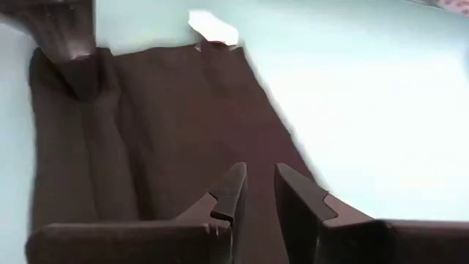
Where is the white tag left-right relative to the gripper fingers, and how far?
(A) 4.2 cm to the right
(B) 4.2 cm to the left
(B)
In the direction the gripper is pointing, how far off is the white tag?
(A) 20.3 cm
(B) 13.9 cm
(C) 29.5 cm
(D) 42.9 cm
(A)
